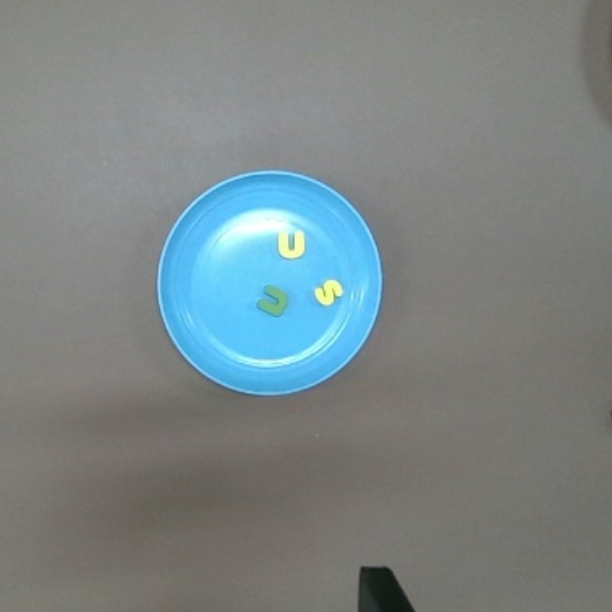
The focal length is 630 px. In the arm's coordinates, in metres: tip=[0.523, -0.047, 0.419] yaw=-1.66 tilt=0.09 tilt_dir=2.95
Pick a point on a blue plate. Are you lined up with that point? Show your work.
Blue plate: at (221, 327)
Spot straight below the gripper: (208, 329)
Error right in the image: about 0.011 m
Error up in the image: about 0.001 m
Image right, in the arm's axes = (cos(yaw), sin(yaw)) = (cos(-1.66), sin(-1.66)) = (-0.089, -0.996)
Image up, in the arm's axes = (-sin(yaw), cos(yaw)) = (0.996, -0.089)
Move = error right * image right + error up * image up = 0.011 * (-0.089, -0.996) + 0.001 * (0.996, -0.089) = (0.000, -0.011) m
New position = tip + move = (0.523, -0.047) + (0.000, -0.011) = (0.523, -0.058) m
Length of the move = sqrt(0.000^2 + (-0.011)^2) = 0.011 m
Lined up (within 0.02 m)? 0.011 < 0.02, so yes
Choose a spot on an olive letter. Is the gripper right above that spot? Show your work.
Olive letter: at (272, 298)
Spot straight below the gripper: (208, 329)
Error right in the image: about 0.059 m
Error up in the image: about 0.026 m
Image right, in the arm's axes = (cos(yaw), sin(yaw)) = (cos(-1.66), sin(-1.66)) = (-0.089, -0.996)
Image up, in the arm's axes = (-sin(yaw), cos(yaw)) = (0.996, -0.089)
Move = error right * image right + error up * image up = 0.059 * (-0.089, -0.996) + 0.026 * (0.996, -0.089) = (0.021, -0.061) m
New position = tip + move = (0.523, -0.047) + (0.021, -0.061) = (0.544, -0.108) m
Length of the move = sqrt(0.021^2 + (-0.061)^2) = 0.065 m
Lined up (within 0.02 m)? 0.065 >= 0.02, so no
